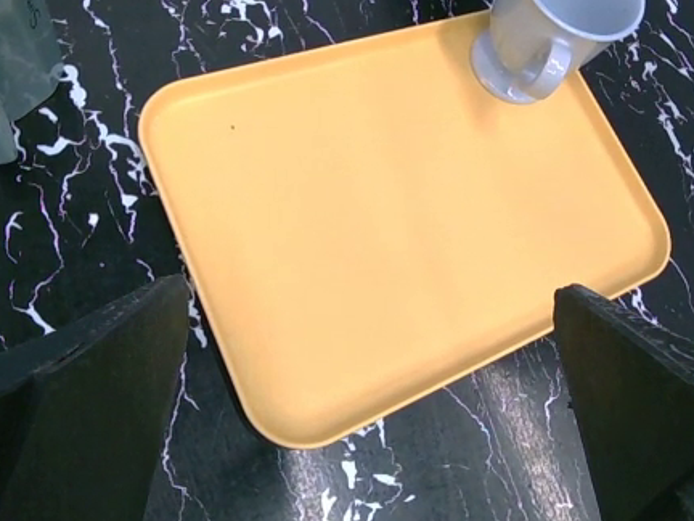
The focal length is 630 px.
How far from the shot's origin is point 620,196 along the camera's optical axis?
0.429 m

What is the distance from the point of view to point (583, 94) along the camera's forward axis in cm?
43.9

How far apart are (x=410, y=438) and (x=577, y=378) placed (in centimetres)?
22.8

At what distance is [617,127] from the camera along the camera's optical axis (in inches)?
17.83

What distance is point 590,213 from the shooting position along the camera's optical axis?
41.9cm

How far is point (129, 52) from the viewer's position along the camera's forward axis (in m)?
0.377

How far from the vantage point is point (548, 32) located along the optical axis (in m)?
0.348

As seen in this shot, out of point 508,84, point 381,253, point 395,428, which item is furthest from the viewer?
point 508,84

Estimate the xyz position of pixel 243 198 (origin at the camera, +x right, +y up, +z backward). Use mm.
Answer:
(-59, 36, -364)

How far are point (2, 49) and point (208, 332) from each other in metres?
0.171

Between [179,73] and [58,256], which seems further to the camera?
[179,73]

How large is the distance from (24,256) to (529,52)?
0.308 meters

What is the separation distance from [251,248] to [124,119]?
0.347 ft

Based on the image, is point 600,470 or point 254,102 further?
point 254,102

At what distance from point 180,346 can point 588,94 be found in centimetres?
38.6

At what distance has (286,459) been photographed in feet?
1.091

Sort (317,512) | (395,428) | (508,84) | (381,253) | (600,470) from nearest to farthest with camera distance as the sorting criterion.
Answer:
(600,470)
(317,512)
(395,428)
(381,253)
(508,84)

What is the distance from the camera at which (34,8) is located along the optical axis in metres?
0.306

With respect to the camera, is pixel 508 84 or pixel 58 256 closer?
pixel 58 256

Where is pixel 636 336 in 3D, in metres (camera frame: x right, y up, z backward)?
(0.050, -0.013, -0.106)

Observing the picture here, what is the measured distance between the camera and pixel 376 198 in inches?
15.12

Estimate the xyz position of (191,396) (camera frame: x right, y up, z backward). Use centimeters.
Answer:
(-7.9, -6.9, -33.0)

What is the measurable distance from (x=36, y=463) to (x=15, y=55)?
0.285 m
